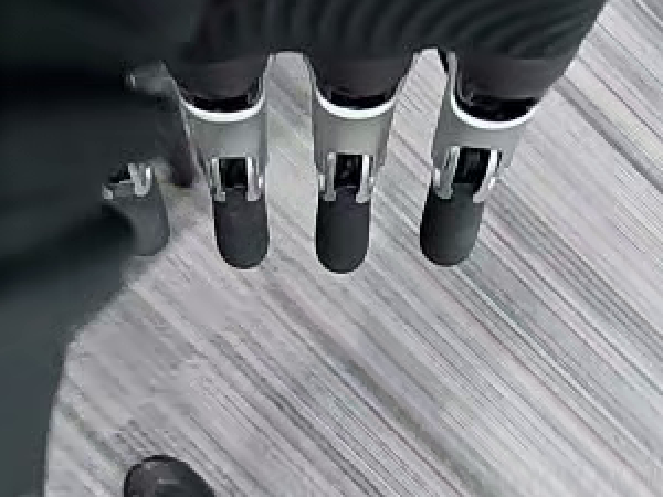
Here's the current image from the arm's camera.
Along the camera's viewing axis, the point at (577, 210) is 27in out.
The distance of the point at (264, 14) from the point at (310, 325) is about 21in.
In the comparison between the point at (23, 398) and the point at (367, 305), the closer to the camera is the point at (23, 398).
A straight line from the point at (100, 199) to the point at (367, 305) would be 23in long.
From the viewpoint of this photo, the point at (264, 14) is 3in away.
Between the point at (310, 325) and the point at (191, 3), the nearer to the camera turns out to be the point at (191, 3).
